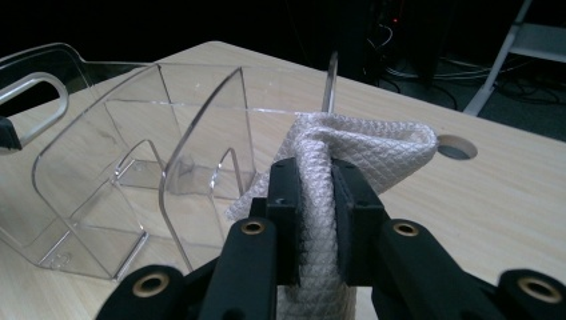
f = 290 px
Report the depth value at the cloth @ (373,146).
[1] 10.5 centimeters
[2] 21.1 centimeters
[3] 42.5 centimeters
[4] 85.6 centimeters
1
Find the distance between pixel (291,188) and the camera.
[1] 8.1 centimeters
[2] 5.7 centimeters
1
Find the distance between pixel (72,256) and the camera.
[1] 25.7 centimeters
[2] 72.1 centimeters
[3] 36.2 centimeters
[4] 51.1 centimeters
1
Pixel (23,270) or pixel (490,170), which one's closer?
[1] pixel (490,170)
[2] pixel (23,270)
2
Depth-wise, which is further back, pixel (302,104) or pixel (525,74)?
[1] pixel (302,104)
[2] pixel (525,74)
2
